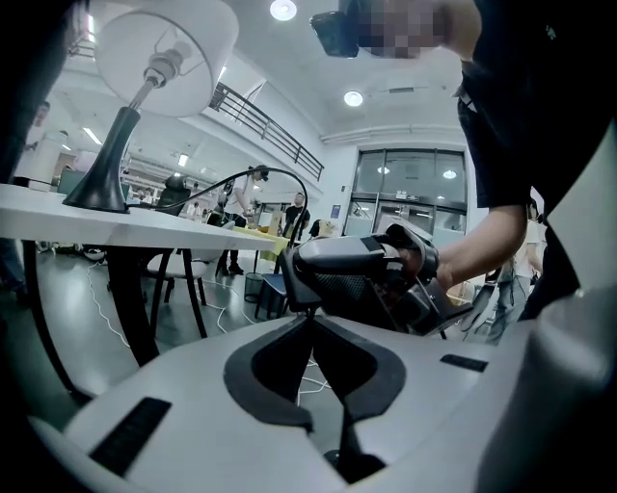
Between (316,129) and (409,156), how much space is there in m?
3.190

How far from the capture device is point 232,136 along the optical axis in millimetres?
2291

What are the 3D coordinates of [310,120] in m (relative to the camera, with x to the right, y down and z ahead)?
(0.095, -4.089, 3.900)

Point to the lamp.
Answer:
(161, 60)

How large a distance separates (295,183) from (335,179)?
150.1cm

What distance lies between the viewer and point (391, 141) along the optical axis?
11.745 ft

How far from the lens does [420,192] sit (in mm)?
3419

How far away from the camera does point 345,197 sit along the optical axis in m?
4.405

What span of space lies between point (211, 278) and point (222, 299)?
0.581 metres

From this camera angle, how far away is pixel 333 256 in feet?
0.379

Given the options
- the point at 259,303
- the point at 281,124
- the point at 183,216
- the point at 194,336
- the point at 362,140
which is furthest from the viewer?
the point at 362,140

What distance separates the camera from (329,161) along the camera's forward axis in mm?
4803

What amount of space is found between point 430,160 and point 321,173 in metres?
3.620

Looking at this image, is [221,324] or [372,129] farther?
[372,129]

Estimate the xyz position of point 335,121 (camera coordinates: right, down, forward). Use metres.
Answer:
(0.982, -4.375, 4.172)

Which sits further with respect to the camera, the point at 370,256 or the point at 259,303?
the point at 259,303

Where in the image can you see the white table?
[174, 229]

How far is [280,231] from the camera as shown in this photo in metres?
1.509

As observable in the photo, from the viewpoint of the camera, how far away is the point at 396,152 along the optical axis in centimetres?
384.2
